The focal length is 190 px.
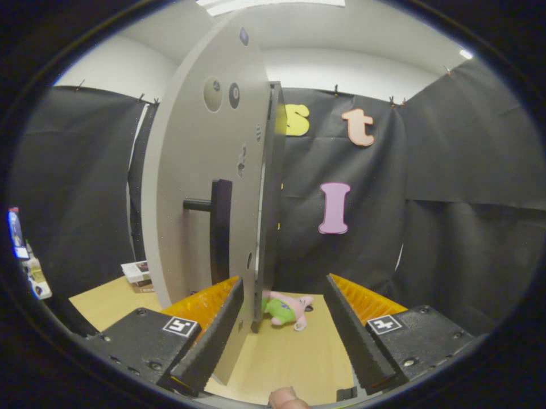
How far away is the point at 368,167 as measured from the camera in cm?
94.4

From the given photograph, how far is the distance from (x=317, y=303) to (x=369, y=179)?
806 millimetres

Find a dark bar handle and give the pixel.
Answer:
(219, 228)

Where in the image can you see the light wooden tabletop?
[289,358]

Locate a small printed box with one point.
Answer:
(136, 272)

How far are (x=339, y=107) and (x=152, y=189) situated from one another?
121.5cm

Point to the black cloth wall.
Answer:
[454,187]

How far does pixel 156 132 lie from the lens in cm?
10.2

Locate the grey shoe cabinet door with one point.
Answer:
(191, 199)

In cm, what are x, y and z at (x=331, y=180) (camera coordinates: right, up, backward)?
(32.3, 15.1, -98.5)

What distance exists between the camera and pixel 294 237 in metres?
1.012

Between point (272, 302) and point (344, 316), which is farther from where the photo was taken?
point (272, 302)

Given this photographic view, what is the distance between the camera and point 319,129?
991 mm

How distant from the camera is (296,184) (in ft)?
3.325

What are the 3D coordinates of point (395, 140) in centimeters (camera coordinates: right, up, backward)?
(75.2, 47.0, -90.8)

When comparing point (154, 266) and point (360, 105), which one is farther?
point (360, 105)

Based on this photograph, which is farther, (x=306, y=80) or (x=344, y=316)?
(x=306, y=80)

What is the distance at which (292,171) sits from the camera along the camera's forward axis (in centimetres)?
101.6

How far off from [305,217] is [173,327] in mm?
970

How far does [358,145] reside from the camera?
0.953m

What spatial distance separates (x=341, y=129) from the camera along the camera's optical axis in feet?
3.174

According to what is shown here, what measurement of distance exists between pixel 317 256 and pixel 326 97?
114.2cm
